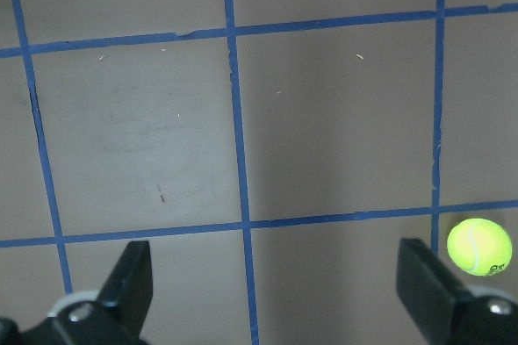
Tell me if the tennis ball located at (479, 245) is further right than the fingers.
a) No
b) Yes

b)

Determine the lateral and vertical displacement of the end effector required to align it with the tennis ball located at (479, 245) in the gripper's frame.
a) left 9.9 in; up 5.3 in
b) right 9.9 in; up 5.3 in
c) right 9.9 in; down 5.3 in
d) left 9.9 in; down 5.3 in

c)

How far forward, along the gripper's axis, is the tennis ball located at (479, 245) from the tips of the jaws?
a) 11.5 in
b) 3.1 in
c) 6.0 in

a)

